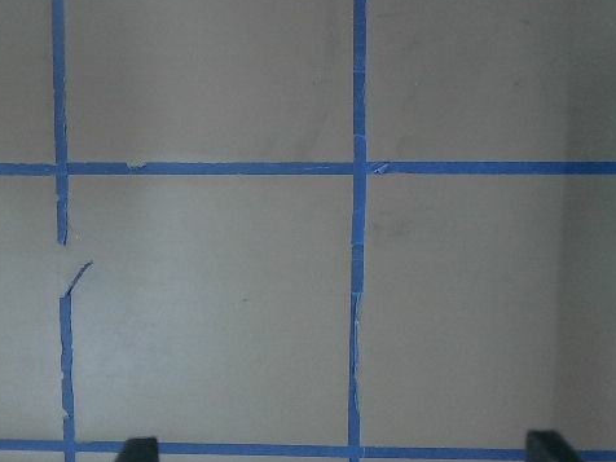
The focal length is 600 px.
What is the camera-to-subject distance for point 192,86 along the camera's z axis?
0.49m

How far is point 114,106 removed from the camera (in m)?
0.49

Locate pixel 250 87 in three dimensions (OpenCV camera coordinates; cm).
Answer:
(-4.7, -11.6, 48.6)

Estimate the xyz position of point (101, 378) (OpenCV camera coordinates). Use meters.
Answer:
(-0.178, 0.127, 0.514)

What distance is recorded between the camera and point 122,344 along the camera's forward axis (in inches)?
20.10

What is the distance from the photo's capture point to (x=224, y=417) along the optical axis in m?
0.52

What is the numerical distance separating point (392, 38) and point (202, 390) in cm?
33.1

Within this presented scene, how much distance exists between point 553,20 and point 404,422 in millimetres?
348

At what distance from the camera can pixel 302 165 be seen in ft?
1.61

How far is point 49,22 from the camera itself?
0.48 meters

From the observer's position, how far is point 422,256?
1.633 ft

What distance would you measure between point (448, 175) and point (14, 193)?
14.17 inches

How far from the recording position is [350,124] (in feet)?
1.60

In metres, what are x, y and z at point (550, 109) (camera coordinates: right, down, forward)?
(0.193, -0.097, 0.483)

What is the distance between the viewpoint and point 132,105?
19.27 inches

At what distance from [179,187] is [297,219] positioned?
0.10 meters

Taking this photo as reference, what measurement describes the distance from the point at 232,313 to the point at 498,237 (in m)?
0.23

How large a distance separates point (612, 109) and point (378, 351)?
0.27m
